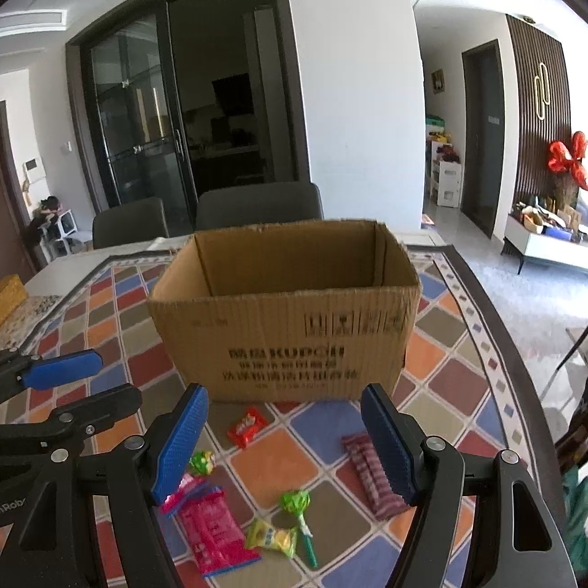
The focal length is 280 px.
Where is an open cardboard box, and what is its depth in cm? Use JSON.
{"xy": [285, 326], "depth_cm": 22.1}
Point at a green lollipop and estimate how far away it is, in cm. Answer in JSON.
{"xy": [296, 505], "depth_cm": 19.2}
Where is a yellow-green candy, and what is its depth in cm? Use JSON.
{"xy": [272, 538], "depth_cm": 17.0}
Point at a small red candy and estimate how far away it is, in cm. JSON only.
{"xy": [248, 425], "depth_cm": 26.7}
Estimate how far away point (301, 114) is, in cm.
109.2
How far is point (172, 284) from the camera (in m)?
0.270
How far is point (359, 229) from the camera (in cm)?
31.2
